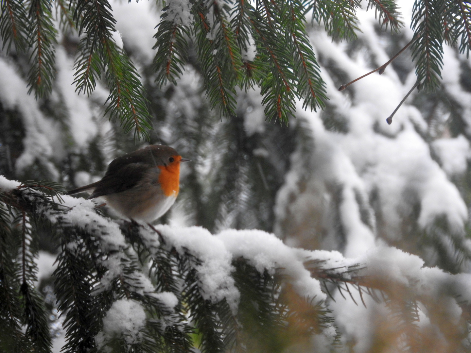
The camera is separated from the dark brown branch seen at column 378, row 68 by 472 mm.
